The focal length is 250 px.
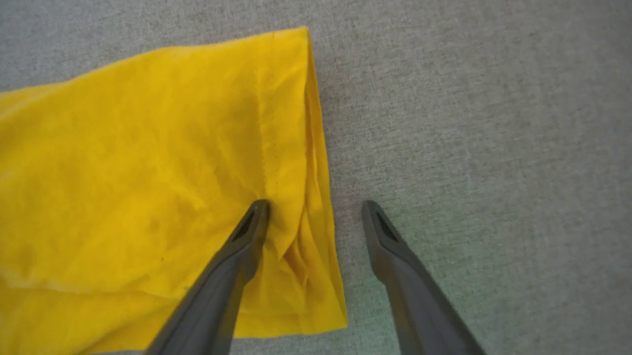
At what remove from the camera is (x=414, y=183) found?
3.89 inches

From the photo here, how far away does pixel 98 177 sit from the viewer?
9.6 centimetres

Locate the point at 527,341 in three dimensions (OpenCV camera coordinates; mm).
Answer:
(86, 67, 95)

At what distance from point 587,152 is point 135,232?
7.37 inches

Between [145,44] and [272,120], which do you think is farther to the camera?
[145,44]

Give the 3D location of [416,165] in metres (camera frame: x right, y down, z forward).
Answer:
(0.041, -0.005, 0.099)

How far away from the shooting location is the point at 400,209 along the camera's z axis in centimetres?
9.9

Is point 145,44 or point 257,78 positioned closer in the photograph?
point 257,78

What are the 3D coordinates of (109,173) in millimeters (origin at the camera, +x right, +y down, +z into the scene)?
(-83, -2, 96)

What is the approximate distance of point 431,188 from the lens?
9.8 centimetres

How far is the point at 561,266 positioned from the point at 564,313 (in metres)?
0.02

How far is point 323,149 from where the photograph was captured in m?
0.10

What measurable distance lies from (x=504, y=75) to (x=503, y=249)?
0.07 meters

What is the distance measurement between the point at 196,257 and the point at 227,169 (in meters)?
0.04

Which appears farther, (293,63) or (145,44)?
(145,44)

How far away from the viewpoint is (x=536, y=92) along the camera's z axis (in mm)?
101

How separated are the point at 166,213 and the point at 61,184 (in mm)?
48

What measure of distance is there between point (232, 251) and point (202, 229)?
0.03 meters

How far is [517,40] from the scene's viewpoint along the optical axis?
4.10 inches

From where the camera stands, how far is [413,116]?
10.1cm

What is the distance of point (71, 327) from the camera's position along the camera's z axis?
0.317 feet
